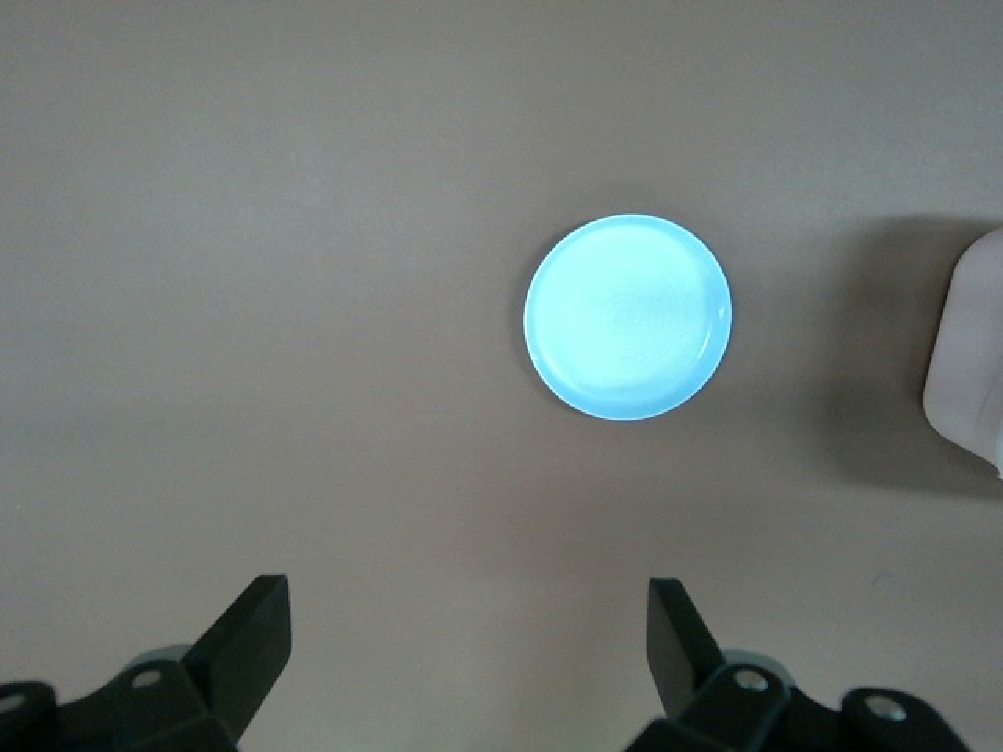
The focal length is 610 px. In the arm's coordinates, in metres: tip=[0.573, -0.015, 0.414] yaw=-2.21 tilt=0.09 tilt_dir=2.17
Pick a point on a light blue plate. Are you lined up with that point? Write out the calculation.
Light blue plate: pixel (629, 301)
Spot straight below the gripper: (508, 371)
Error right in the image: about 0.112 m
Error up in the image: about 0.064 m
Image right, in the arm's axes = (cos(yaw), sin(yaw)) = (cos(-2.21), sin(-2.21)) = (-0.597, -0.803)
Image up, in the arm's axes = (-sin(yaw), cos(yaw)) = (0.803, -0.597)
Move = error right * image right + error up * image up = 0.112 * (-0.597, -0.803) + 0.064 * (0.803, -0.597) = (-0.015, -0.128) m
New position = tip + move = (0.573, -0.015) + (-0.015, -0.128) = (0.558, -0.143) m
Distance to move = sqrt((-0.015)^2 + (-0.128)^2) = 0.129 m
Lined up (within 0.02 m)? 0.129 >= 0.02, so no
